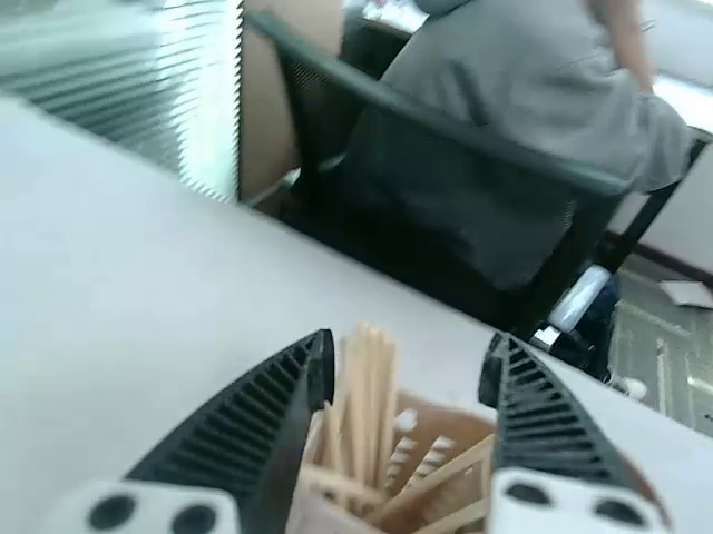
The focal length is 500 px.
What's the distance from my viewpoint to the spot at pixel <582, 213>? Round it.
It's about 51 centimeters away.

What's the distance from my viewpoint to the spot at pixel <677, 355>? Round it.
It's about 168 centimeters away.

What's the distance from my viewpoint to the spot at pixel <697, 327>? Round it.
It's about 182 centimeters away.

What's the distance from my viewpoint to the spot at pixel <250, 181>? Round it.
It's about 121 centimeters away.

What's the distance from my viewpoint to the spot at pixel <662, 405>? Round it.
It's about 148 centimeters away.

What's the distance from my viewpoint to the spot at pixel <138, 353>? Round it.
It's about 42 centimeters away.

